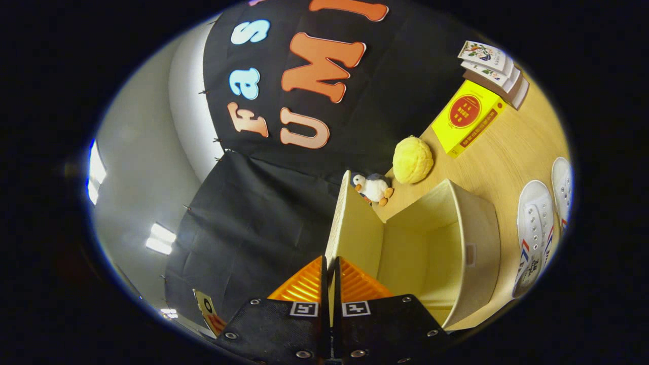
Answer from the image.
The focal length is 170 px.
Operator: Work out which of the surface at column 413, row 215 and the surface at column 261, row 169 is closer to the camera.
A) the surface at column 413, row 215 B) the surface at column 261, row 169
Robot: A) the surface at column 413, row 215
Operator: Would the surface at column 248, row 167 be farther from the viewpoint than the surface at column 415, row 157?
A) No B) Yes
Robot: B) Yes
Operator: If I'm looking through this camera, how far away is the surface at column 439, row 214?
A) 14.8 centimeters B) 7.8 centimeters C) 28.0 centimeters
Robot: C) 28.0 centimeters
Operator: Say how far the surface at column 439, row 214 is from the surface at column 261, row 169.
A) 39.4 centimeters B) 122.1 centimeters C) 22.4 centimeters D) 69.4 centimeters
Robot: B) 122.1 centimeters
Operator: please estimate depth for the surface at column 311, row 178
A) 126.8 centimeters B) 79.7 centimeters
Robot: A) 126.8 centimeters
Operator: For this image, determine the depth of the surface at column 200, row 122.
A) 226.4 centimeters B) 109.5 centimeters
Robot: B) 109.5 centimeters
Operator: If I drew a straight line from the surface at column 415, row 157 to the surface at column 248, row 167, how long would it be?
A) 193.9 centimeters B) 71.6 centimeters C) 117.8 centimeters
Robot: C) 117.8 centimeters
